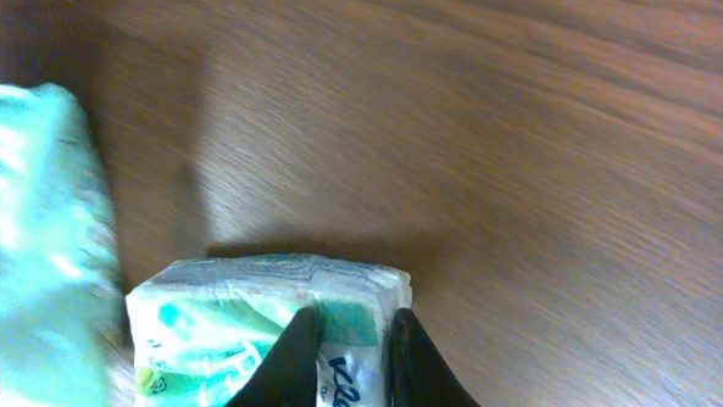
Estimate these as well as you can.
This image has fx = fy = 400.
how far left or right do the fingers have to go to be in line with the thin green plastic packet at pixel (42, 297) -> 9.3 centimetres left.
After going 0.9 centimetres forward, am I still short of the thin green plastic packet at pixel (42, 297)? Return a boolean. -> True
